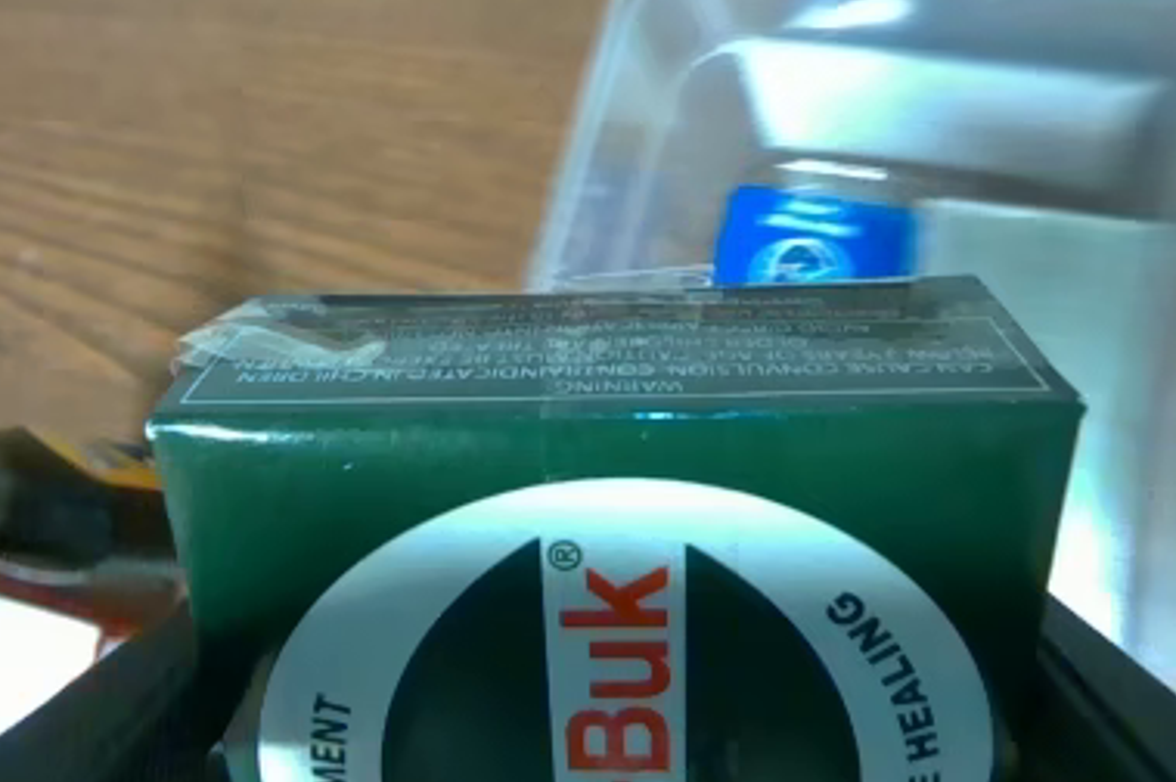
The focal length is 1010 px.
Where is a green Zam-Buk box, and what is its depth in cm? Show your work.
Location: (628, 532)
Edge pixels: (184, 558), (1050, 558)
Apparent size = 1050 - 184 = 866 px
Actual size ≈ 5.9 cm
Distance = focal length × actual size / apparent size = 1010 × 5.9 / 866 = 6.9 cm
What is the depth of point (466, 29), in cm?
35.4
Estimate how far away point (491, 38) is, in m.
0.350
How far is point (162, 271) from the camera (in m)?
0.362
